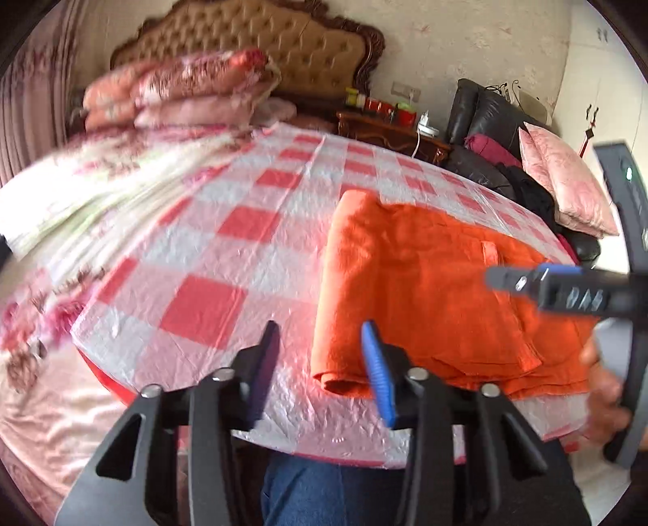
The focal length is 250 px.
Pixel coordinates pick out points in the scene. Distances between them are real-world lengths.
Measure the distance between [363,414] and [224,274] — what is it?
0.151m

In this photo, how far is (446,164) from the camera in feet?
3.510

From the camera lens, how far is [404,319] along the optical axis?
183 mm

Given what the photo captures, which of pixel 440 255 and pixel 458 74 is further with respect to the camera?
pixel 458 74

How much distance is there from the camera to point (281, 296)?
19.4 cm

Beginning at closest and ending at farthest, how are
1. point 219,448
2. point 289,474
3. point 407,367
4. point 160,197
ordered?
1. point 219,448
2. point 407,367
3. point 289,474
4. point 160,197

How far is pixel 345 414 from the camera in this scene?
0.137m

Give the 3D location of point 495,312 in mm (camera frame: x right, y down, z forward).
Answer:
(176, 47, 207)

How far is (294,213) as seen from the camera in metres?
0.279

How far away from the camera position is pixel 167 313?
162 mm

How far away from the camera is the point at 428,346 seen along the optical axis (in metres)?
0.169

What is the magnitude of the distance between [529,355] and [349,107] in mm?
1398

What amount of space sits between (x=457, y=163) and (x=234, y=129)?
3.236 ft

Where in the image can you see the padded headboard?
(292, 36)

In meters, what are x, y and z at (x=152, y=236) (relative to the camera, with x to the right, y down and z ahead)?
(-0.177, -0.031, 0.215)

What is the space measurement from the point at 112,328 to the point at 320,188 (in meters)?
0.295

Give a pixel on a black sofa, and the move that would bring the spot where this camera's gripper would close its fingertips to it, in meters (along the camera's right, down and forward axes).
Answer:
[486,117], offset (0.874, -0.830, 0.809)

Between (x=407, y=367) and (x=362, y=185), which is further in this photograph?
(x=362, y=185)

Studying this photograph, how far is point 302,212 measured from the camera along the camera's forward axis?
0.923 feet
